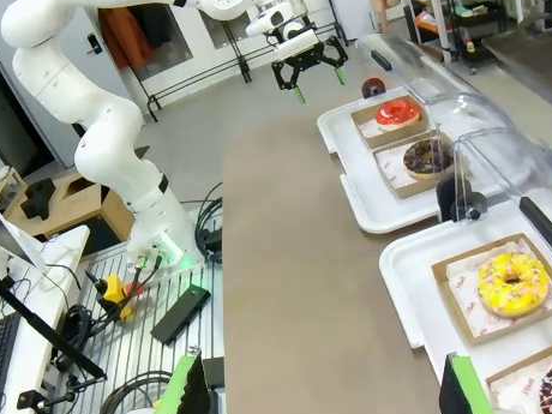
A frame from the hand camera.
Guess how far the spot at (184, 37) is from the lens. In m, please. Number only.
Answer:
4.14
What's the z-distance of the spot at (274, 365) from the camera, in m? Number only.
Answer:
0.56
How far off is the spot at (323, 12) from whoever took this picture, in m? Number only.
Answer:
4.09
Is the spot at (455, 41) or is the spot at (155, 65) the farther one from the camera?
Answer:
spot at (155, 65)
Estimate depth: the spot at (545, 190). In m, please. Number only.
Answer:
0.44
